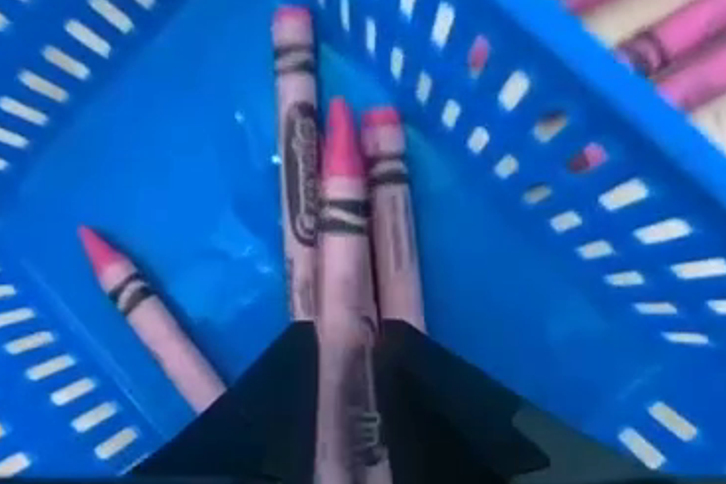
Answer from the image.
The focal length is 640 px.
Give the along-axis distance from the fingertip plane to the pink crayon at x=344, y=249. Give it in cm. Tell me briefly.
The axial distance from the jaws to the pink crayon at x=344, y=249 is 0.9 centimeters.

